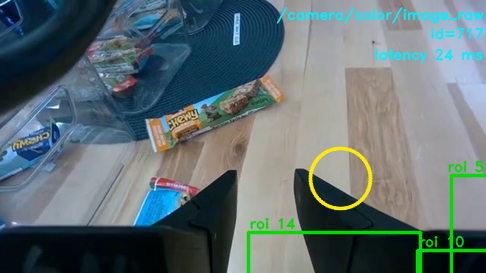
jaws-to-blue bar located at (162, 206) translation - left 7.2 cm, down 5.6 cm, forward 6.0 cm
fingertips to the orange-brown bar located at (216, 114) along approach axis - 14.1 cm
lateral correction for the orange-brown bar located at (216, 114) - left 3.8 cm
